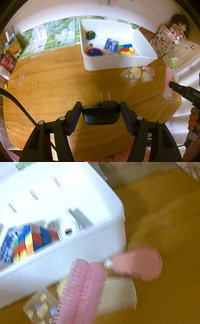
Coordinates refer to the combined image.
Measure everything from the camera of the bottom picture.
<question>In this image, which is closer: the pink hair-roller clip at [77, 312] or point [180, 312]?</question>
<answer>pink hair-roller clip at [77, 312]</answer>
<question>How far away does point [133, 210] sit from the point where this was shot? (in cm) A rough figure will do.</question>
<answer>34</answer>
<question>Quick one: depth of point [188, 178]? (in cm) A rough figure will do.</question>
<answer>36</answer>
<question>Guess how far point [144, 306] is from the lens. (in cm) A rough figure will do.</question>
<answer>24</answer>
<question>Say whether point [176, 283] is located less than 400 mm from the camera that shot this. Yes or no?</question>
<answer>yes</answer>
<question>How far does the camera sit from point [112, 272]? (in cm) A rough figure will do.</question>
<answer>27</answer>
